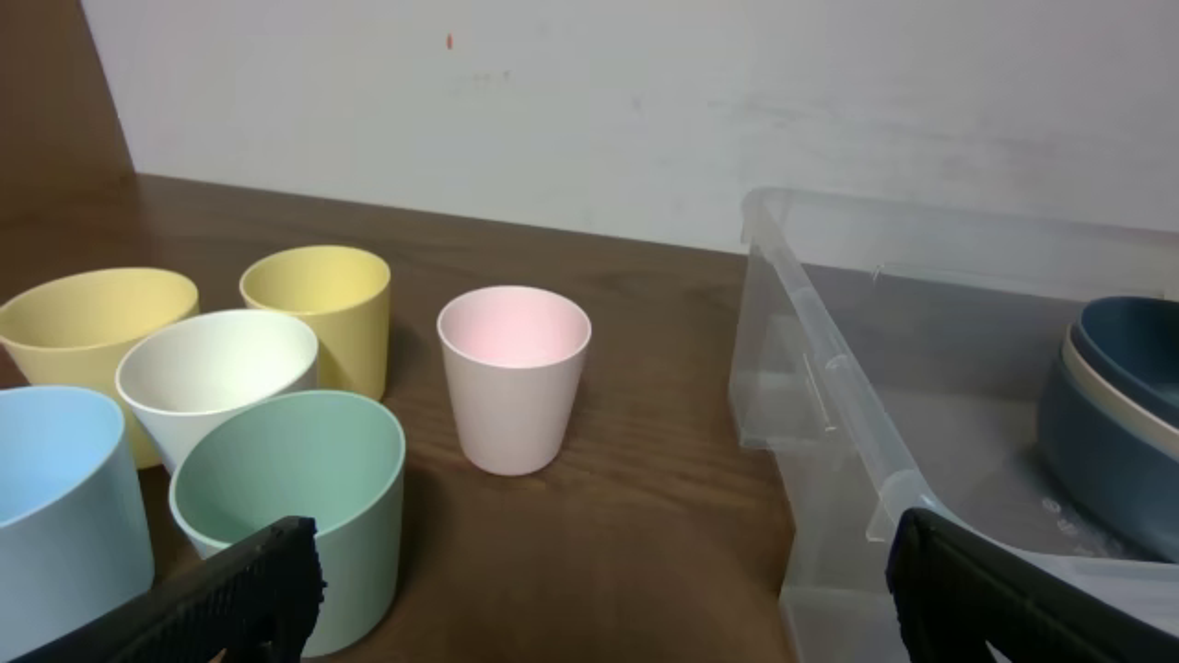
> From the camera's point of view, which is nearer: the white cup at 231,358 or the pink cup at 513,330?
The white cup is the nearer one.
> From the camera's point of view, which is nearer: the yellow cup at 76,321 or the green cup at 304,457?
The green cup is the nearer one.
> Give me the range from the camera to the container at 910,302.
Close to 38.8 cm.
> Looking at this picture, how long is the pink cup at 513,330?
10.1 cm.
